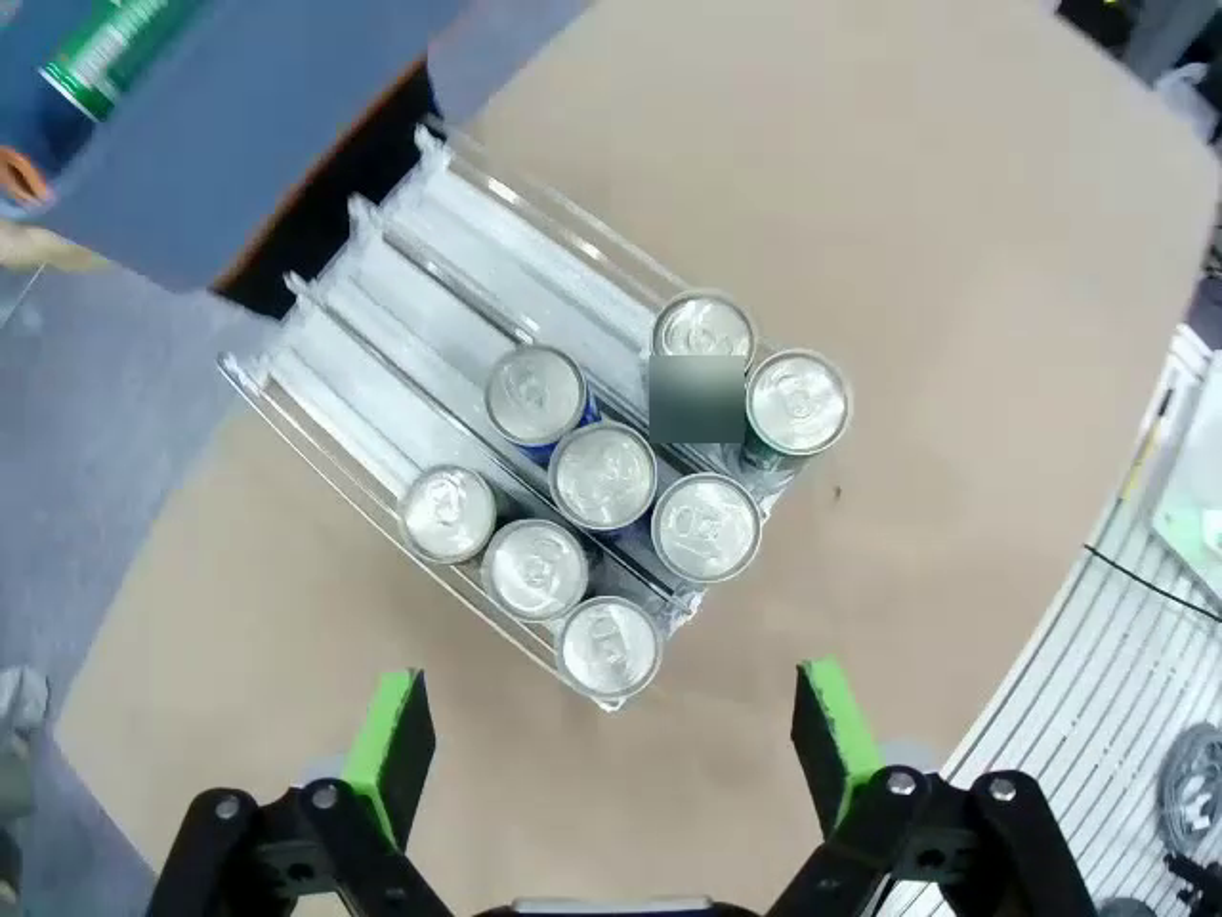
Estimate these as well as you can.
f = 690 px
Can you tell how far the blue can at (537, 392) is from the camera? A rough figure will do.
Roughly 0.33 meters.

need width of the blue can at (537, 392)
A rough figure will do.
Roughly 0.05 meters.

